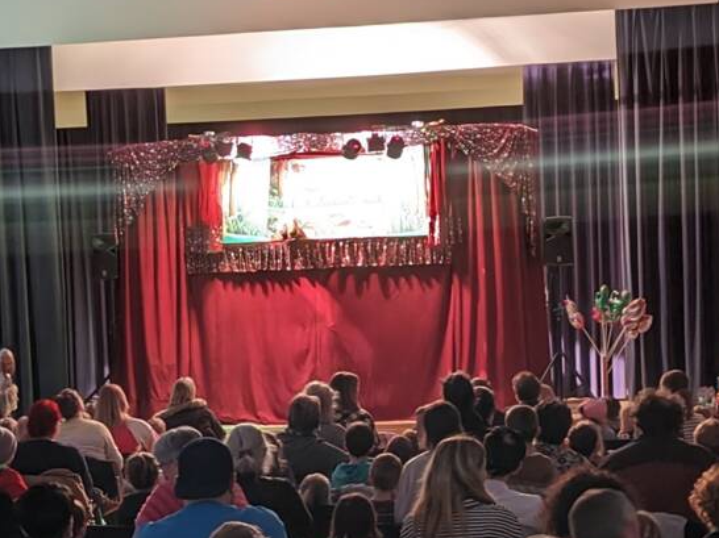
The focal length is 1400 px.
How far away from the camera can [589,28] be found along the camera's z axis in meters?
11.7

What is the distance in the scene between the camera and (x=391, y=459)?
5.54m

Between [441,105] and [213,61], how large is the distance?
8.05ft

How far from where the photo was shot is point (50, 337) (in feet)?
38.1

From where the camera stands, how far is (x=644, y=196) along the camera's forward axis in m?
11.4

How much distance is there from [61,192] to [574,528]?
10.3 meters

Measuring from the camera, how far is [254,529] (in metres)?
3.21

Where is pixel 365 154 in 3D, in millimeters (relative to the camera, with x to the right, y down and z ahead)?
(54, -1051, 12911)

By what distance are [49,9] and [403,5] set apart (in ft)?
8.51

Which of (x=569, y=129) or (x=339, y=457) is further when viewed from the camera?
(x=569, y=129)

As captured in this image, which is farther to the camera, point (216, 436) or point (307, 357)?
point (307, 357)

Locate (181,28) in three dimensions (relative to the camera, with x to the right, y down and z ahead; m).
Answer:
(-1.34, -1.82, 10.55)

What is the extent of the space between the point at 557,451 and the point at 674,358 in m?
5.80

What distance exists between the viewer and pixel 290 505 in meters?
5.24

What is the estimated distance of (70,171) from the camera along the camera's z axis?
42.4 ft

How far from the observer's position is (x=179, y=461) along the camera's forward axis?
13.7 feet

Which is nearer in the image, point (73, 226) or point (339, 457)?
point (339, 457)

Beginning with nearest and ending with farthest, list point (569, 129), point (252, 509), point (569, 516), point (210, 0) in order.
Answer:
1. point (569, 516)
2. point (252, 509)
3. point (210, 0)
4. point (569, 129)

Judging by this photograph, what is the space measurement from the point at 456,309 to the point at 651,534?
29.4ft

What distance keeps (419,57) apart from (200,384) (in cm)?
378

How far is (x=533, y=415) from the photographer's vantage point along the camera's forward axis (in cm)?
617

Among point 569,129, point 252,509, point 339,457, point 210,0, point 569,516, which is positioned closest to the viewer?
point 569,516

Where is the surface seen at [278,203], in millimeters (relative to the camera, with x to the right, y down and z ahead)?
(-750, -610, 12997)
